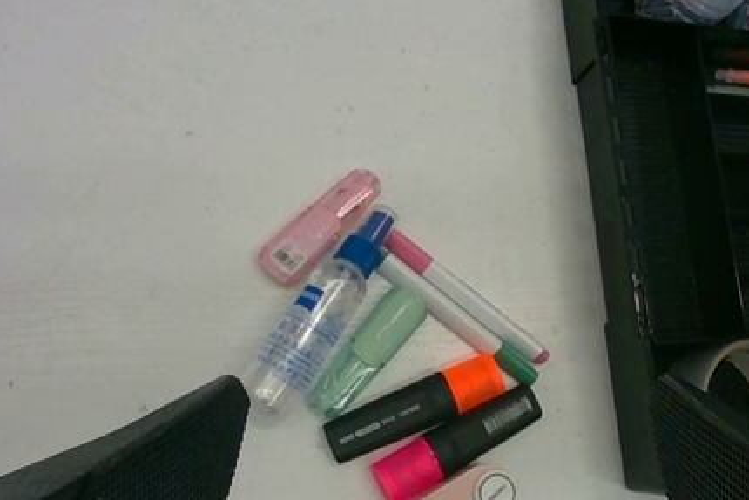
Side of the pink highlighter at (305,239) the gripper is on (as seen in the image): right
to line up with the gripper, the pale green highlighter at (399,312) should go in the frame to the right.
